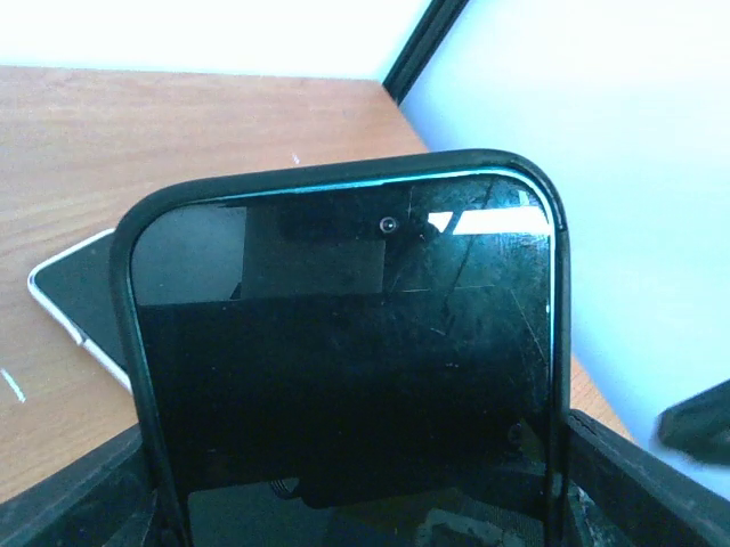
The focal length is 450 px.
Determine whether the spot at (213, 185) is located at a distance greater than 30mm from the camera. yes
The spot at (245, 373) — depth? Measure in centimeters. 7cm from the camera.
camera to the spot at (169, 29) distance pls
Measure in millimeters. The depth is 423mm.
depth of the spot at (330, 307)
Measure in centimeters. It's about 7cm away.
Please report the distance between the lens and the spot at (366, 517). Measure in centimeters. Estimated at 8cm.
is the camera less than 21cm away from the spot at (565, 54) no
